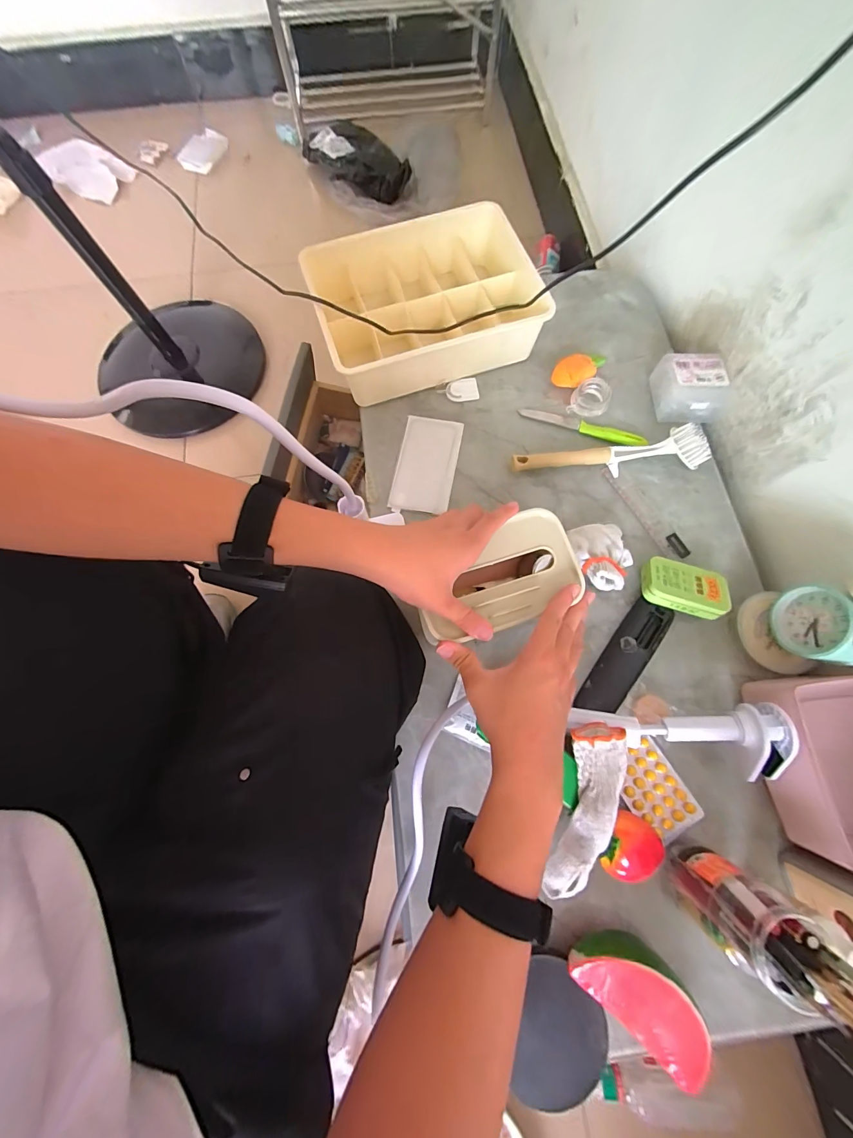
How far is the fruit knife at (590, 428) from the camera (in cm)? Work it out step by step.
Opposite edges: (522, 409), (644, 445)
Real span parallel to the image plane ≈ 18.4 cm
Span in pixels = sqrt((644 - 522)^2 + (445 - 409)^2) = 127 px
Focal length ≈ 370 px
Depth = focal length * real span / span in pixels = 370 * 18.4 / 127 = 53.6 cm
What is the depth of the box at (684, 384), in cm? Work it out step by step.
Opposite edges: (649, 386), (730, 386)
Real span parallel to the image plane ≈ 11.4 cm
Span in pixels = 730 - 649 = 81 px
Depth = focal length * real span / span in pixels = 370 * 11.4 / 81 = 52.1 cm
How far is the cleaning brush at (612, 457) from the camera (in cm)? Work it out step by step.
Opposite edges: (514, 470), (706, 435)
Real span parallel to the image plane ≈ 26.8 cm
Span in pixels = sqrt((706 - 514)^2 + (470 - 435)^2) = 195 px
Depth = focal length * real span / span in pixels = 370 * 26.8 / 195 = 50.9 cm
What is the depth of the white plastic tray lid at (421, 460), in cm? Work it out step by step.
Opposite edges: (435, 419), (416, 512)
Real span parallel to the image plane ≈ 13.6 cm
Span in pixels = sqrt((435 - 416)^2 + (512 - 419)^2) = 95 px
Depth = focal length * real span / span in pixels = 370 * 13.6 / 95 = 53.0 cm
